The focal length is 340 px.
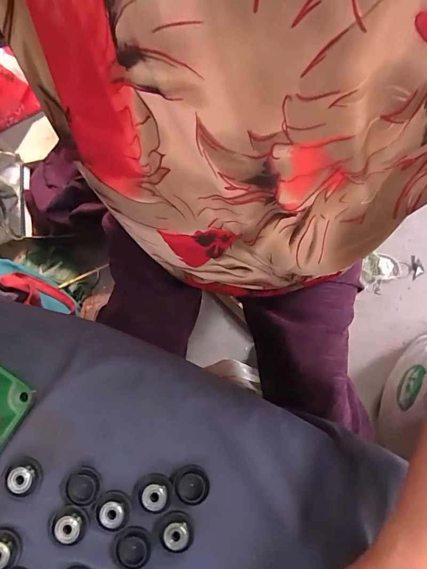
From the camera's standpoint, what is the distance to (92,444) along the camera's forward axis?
1.069 ft

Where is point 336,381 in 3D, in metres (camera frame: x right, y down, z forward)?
(0.150, 0.118, 0.416)

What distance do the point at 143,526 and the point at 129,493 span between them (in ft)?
0.10

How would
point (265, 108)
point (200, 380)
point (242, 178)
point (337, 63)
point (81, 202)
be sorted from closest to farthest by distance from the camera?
point (337, 63) → point (265, 108) → point (242, 178) → point (200, 380) → point (81, 202)

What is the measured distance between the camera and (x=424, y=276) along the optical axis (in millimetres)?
839

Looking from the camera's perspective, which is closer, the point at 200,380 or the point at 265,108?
the point at 265,108

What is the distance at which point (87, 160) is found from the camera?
0.28 metres

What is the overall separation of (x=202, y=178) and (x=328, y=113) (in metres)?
0.09

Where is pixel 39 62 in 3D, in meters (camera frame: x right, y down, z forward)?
(-0.122, -0.156, 0.241)

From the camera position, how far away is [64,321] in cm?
34.4

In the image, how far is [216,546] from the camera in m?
0.31

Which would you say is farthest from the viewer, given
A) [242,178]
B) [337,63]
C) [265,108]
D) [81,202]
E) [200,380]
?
[81,202]

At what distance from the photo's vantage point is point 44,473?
1.054ft

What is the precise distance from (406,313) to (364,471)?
605 millimetres

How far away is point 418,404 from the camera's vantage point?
0.53m

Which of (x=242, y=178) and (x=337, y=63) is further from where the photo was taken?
(x=242, y=178)

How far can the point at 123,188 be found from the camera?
285mm

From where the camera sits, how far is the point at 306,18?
0.510 ft

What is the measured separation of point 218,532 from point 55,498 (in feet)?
0.50

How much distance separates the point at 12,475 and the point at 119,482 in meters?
0.10

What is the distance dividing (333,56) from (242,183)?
9.1cm

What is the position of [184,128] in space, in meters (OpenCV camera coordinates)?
(-0.018, -0.098, 0.216)

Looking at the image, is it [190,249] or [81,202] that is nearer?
[190,249]
